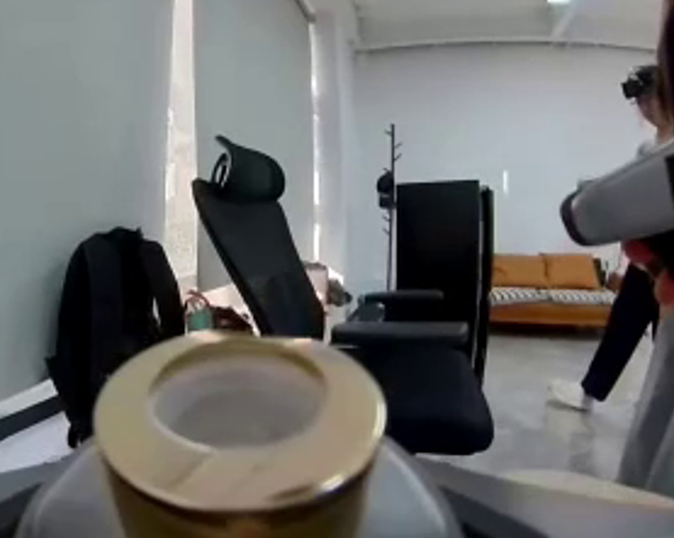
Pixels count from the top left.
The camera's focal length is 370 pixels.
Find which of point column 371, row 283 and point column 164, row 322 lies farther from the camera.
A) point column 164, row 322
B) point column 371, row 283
B
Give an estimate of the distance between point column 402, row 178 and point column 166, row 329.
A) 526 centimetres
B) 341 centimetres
B
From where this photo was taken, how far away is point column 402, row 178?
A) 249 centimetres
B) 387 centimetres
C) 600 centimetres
B
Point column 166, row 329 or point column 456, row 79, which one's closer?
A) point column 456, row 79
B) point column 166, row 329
B
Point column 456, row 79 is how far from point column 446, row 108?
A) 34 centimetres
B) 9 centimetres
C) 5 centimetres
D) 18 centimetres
A
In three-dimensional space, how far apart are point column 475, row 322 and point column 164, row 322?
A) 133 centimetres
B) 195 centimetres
A
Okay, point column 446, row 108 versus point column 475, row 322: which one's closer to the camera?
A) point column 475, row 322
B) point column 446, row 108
A
